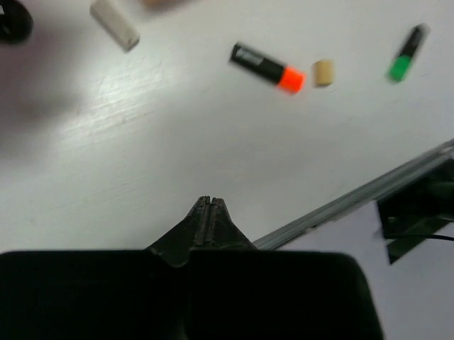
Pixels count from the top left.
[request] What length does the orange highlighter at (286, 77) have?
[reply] About 10.7 cm
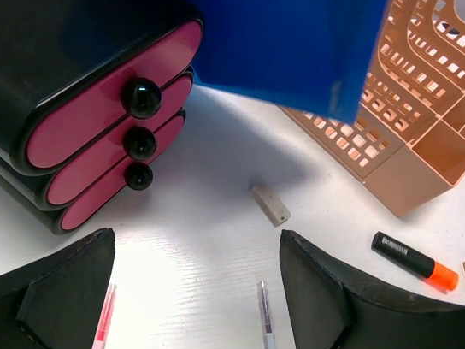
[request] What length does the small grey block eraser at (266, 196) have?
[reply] About 5.3 cm
